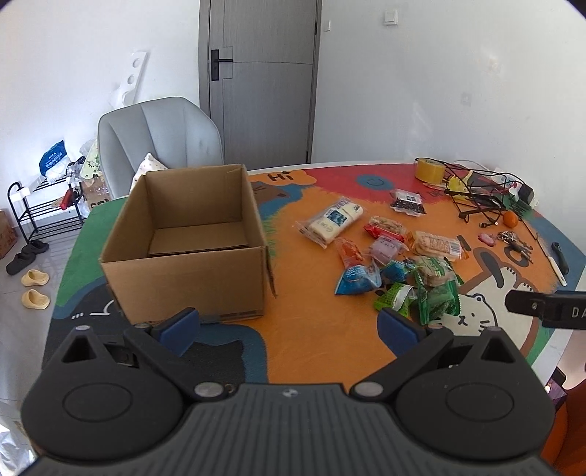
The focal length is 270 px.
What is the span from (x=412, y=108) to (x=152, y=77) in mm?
1603

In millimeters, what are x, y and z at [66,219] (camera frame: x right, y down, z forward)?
(-1705, -198, 1562)

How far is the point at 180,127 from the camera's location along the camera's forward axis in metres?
0.882

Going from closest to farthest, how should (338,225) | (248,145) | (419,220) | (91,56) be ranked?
1. (338,225)
2. (419,220)
3. (91,56)
4. (248,145)

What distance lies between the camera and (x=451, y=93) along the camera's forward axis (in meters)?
0.833

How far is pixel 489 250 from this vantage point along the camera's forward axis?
1.358 ft

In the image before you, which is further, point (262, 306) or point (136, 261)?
point (262, 306)

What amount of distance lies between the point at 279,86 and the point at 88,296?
6.396ft

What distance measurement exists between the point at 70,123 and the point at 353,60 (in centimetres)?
195.3

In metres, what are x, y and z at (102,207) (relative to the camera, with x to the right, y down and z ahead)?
(-0.393, -0.078, 0.473)

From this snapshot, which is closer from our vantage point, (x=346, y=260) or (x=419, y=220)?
(x=346, y=260)

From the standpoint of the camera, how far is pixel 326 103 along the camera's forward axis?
1.771 meters

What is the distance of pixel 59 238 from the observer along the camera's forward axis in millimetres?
1528

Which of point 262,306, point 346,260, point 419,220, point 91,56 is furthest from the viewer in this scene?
point 91,56

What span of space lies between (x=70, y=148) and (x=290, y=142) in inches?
68.27

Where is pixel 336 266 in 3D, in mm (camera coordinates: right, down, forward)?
(64, 29, 366)

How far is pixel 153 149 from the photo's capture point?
0.841 meters

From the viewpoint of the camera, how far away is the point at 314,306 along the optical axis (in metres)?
0.309

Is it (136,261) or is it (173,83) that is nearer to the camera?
(136,261)

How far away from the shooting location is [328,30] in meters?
1.475

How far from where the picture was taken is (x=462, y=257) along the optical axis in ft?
1.282

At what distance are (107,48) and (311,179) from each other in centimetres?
177.6

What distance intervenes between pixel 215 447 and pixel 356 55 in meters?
1.782
